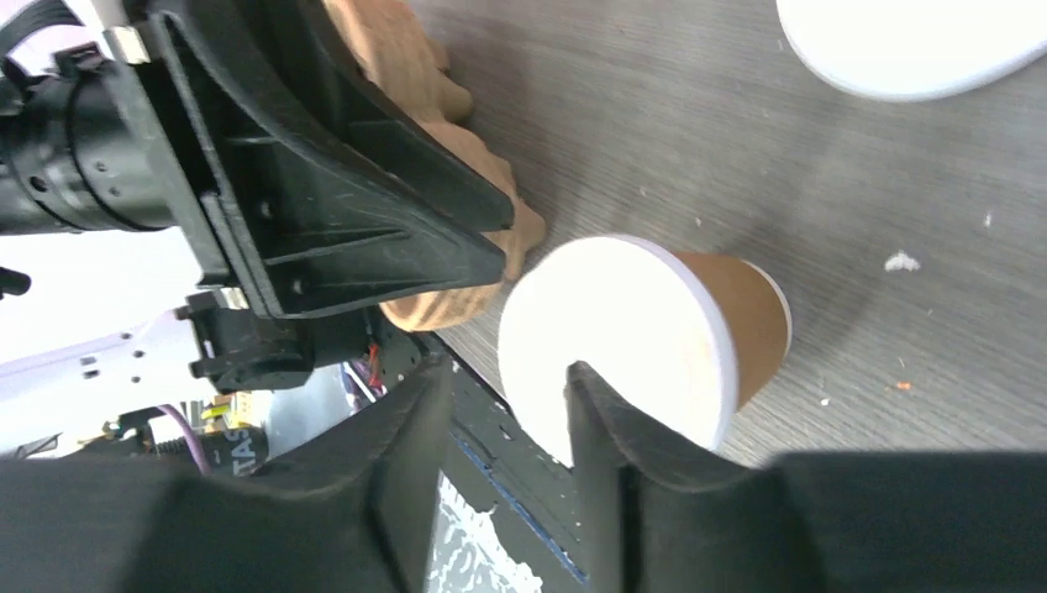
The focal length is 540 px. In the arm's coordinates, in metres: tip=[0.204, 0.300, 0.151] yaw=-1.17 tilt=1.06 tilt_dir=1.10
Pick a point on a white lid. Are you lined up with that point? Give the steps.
White lid: pixel (613, 308)
Going straight down, the gripper lands at: (598, 346)
Error right in the picture ~ 0.005 m
Error up in the picture ~ 0.013 m
Picture right, in the arm's axes = (cos(yaw), sin(yaw)) = (cos(-1.17), sin(-1.17)) = (0.390, -0.921)
Picture up, in the arm's axes = (-sin(yaw), cos(yaw)) = (0.921, 0.390)
Move = error right * picture right + error up * picture up = 0.005 * (0.390, -0.921) + 0.013 * (0.921, 0.390) = (0.014, 0.000) m
New position = tip + move = (0.204, 0.300) + (0.014, 0.000) = (0.218, 0.300) m
Distance to move = sqrt(0.014**2 + 0.000**2) = 0.014 m
Lined up (within 0.02 m)? 0.014 < 0.02, so yes
